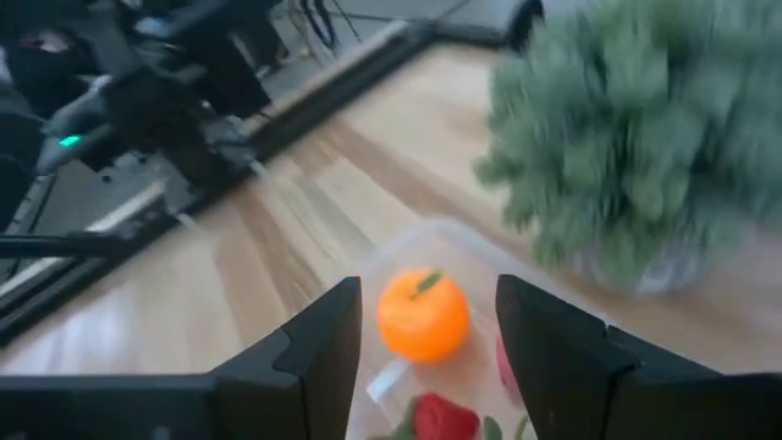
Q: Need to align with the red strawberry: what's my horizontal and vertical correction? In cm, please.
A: right by 1.3 centimeters and down by 9.5 centimeters
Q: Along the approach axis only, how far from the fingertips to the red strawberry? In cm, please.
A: 4.4 centimeters
